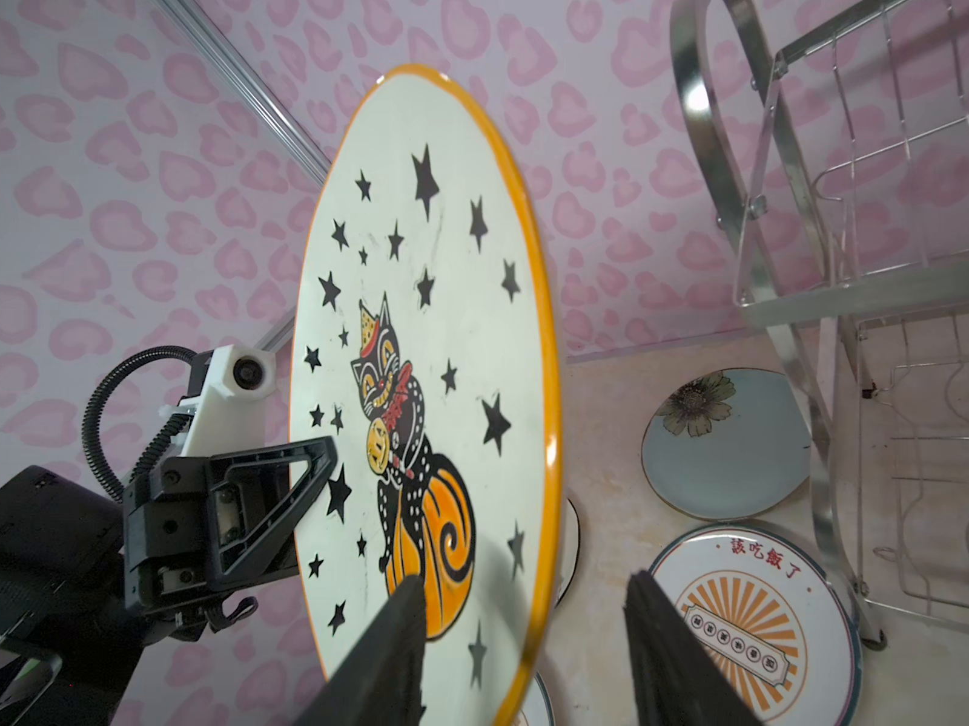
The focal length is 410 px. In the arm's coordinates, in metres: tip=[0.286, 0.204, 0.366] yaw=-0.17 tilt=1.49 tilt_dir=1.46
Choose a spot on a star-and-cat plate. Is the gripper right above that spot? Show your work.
Star-and-cat plate: pixel (425, 341)
Going straight down, the gripper lands at: (516, 597)
Error right in the image: about -0.010 m
Error up in the image: about 0.069 m
Image right, in the arm's axes = (cos(yaw), sin(yaw)) = (cos(-0.17), sin(-0.17)) = (0.986, -0.169)
Image up, in the arm's axes = (-sin(yaw), cos(yaw)) = (0.169, 0.986)
Move = error right * image right + error up * image up = -0.010 * (0.986, -0.169) + 0.069 * (0.169, 0.986) = (0.002, 0.070) m
Target = tip + move = (0.286, 0.204) + (0.002, 0.070) = (0.288, 0.274) m
Length of the move = sqrt(0.002^2 + 0.070^2) = 0.070 m
Lined up (within 0.02 m)? 0.070 >= 0.02, so no
